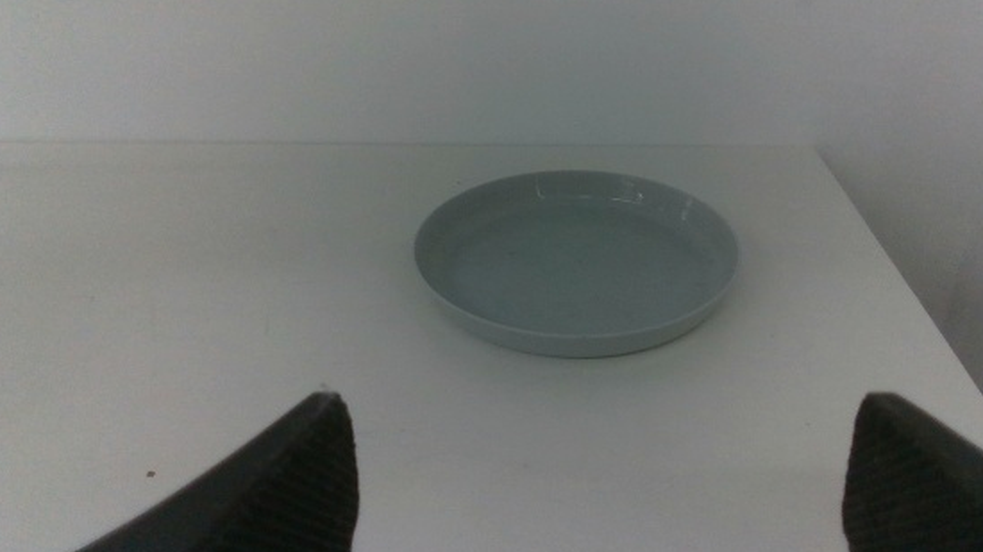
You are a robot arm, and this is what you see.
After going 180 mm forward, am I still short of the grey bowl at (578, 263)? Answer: yes
